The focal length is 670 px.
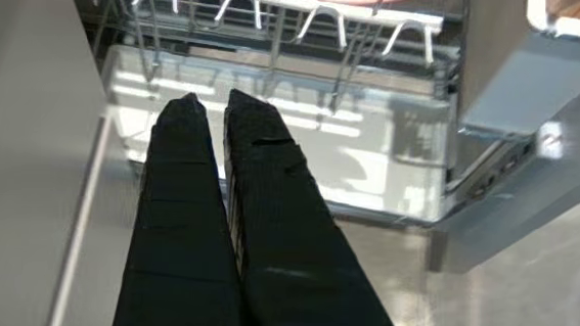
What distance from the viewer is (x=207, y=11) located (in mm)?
560

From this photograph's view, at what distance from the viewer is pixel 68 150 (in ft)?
1.445

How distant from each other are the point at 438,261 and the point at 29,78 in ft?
2.172

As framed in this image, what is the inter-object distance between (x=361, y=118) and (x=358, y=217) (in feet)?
0.436

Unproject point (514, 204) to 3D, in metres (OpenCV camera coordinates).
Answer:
(0.204, 0.039, 0.681)

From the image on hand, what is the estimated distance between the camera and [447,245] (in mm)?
868

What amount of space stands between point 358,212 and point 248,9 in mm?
348

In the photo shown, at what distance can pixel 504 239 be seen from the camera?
730mm

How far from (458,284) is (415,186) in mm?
162

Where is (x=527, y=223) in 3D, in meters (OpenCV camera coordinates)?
(0.216, 0.056, 0.682)

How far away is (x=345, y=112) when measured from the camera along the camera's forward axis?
796mm

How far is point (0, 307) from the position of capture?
0.341 meters

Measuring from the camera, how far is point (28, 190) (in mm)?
363

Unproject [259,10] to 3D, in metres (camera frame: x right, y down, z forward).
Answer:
(-0.028, -0.127, 0.556)

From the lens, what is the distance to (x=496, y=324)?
0.877 metres

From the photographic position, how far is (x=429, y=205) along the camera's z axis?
31.85 inches

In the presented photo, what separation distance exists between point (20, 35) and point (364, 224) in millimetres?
636

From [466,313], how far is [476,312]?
11mm
